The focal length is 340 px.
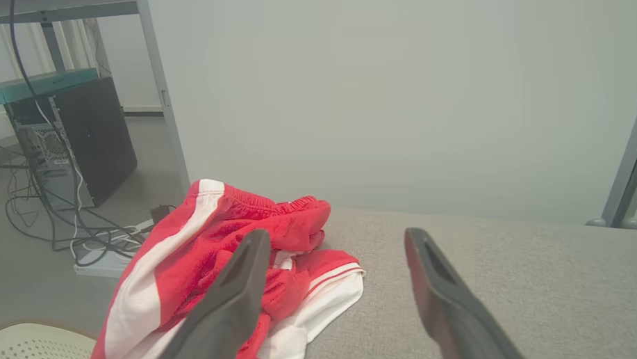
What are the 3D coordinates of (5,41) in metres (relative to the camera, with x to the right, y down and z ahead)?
(-1.878, -0.830, 2.167)

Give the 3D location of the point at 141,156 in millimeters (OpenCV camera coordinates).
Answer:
(-1017, -126, 2047)

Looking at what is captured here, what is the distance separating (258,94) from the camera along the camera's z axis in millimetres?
766

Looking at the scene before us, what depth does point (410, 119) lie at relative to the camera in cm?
71.2

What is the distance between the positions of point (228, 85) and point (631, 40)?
768mm

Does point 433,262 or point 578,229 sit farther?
point 578,229

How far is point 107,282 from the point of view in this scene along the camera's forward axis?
97.1cm

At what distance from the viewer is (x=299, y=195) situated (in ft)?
2.747

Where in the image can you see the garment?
(203,276)

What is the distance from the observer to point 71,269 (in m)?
1.035

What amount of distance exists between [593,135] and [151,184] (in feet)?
5.522

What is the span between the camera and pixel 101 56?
9.429 feet

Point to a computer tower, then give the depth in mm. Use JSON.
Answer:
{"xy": [84, 136], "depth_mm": 1388}

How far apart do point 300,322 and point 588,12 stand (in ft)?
2.283

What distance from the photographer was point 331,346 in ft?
0.909

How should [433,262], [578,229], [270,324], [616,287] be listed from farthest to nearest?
[578,229] → [616,287] → [270,324] → [433,262]

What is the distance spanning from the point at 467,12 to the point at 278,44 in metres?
0.361

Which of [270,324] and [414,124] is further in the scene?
[414,124]

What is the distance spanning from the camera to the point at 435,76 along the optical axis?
2.202 feet
